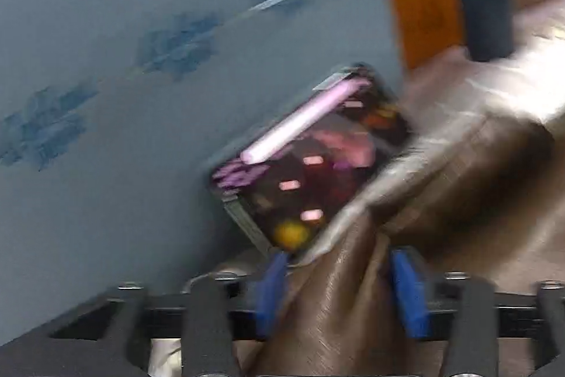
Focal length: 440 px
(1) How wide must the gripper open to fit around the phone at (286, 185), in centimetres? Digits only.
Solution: 6.7
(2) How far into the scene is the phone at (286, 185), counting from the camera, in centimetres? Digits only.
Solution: 25.6
